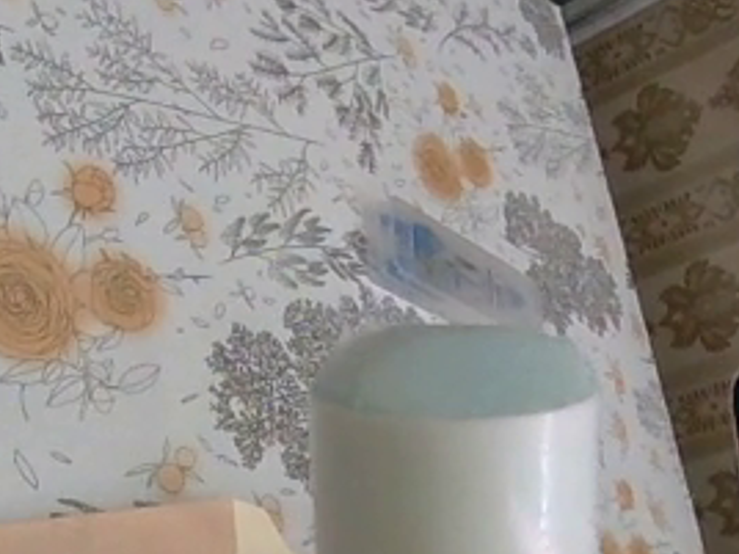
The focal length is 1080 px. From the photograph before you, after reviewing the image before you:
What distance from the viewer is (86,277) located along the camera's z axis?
14.98 inches

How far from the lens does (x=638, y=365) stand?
0.699 m

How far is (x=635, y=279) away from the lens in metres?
0.811

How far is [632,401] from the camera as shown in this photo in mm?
674

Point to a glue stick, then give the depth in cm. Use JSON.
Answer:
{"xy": [456, 505], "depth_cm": 7.7}

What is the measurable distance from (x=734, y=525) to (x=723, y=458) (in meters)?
0.048

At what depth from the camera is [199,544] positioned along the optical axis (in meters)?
0.366

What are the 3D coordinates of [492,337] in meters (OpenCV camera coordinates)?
(0.010, 0.005, 0.086)

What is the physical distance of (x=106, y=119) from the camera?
415mm

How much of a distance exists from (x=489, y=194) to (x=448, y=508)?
55.4 cm

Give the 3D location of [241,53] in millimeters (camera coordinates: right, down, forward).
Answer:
(-55, -96, 494)

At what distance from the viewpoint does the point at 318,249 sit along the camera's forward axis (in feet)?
1.589

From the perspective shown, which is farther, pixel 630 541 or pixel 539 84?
pixel 539 84

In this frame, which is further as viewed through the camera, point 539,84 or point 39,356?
point 539,84

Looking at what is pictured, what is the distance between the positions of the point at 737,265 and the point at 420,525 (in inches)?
28.74

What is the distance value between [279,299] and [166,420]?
88mm

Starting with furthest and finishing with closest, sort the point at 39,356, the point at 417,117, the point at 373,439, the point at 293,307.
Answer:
1. the point at 417,117
2. the point at 293,307
3. the point at 39,356
4. the point at 373,439

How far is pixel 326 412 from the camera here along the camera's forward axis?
8.3cm
